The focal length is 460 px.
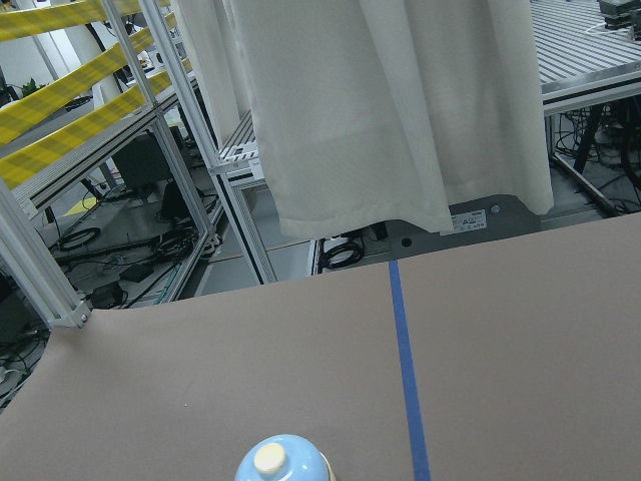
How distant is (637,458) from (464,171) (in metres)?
0.872

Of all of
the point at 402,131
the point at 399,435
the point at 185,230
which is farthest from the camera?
the point at 185,230

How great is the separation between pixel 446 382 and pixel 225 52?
1.269 meters

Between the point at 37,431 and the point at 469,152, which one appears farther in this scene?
the point at 469,152

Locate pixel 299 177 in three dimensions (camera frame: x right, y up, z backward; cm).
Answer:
(-4.8, 15.1, -108.4)

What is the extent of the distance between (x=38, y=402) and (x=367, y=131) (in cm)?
80.5

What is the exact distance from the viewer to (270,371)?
420 mm

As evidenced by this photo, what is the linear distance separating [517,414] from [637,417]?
0.071m

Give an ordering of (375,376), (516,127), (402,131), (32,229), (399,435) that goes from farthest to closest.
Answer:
(402,131) > (516,127) > (32,229) > (375,376) > (399,435)

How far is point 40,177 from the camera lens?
150.0 centimetres

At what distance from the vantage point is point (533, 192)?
988 mm

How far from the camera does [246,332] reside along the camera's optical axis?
0.478m

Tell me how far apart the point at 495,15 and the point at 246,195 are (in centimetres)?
69.1

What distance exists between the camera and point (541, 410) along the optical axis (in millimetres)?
314

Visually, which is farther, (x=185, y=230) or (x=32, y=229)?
(x=185, y=230)

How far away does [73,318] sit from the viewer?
551 mm

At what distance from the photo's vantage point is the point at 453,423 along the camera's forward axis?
1.064 feet

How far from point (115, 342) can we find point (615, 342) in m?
0.486

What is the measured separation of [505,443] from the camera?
0.301 metres

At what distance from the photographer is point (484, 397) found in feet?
1.099

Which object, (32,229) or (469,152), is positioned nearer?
(32,229)

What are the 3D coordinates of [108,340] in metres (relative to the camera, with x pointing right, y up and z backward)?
(-0.242, -0.112, -0.530)

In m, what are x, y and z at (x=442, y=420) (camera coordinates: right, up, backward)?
(0.086, -0.126, -0.328)
